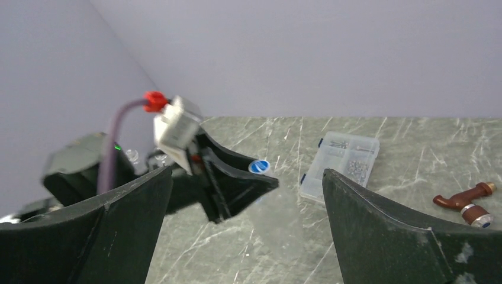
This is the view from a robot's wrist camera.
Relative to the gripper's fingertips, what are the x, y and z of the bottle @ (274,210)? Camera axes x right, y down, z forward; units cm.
(3.3, 8.4, 23.1)
